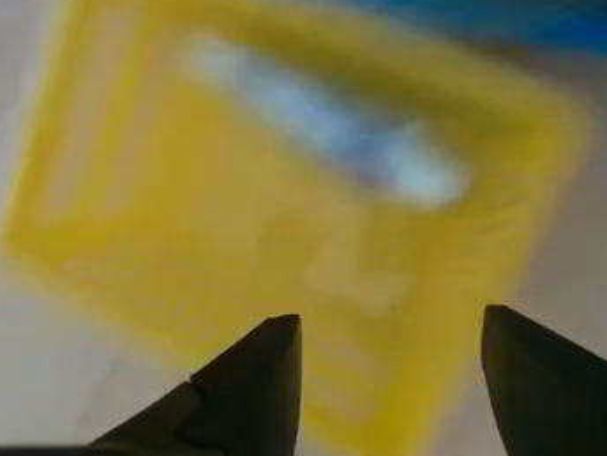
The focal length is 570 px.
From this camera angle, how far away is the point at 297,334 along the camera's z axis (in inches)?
3.72

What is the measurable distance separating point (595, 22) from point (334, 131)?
3.76 inches

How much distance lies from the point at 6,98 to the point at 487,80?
0.671 feet

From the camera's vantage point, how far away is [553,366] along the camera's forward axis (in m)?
0.077

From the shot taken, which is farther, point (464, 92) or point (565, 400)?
point (464, 92)

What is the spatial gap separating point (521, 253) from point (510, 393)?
11.7 cm

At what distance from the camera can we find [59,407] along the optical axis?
27.0 cm

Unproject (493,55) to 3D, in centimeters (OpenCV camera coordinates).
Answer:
(6.5, -5.9, 19.2)

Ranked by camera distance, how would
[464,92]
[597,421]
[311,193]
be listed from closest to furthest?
[597,421]
[464,92]
[311,193]

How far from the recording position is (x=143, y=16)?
0.615ft

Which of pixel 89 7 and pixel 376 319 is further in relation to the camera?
pixel 376 319

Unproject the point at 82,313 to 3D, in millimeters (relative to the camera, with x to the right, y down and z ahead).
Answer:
(-98, 38, 260)

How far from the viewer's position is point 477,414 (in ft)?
0.686

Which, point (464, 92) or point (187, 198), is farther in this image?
point (187, 198)

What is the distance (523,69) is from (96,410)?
0.229m

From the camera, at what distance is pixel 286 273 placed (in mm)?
216

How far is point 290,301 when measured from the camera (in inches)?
8.52

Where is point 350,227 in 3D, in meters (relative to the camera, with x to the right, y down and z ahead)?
(0.018, 0.000, 0.211)

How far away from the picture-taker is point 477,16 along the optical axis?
0.478 ft

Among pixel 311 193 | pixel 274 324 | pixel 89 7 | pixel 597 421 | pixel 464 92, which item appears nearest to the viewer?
pixel 597 421

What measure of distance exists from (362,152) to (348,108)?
0.055 ft

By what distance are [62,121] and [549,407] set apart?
0.541 feet

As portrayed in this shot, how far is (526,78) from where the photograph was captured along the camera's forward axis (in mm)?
189
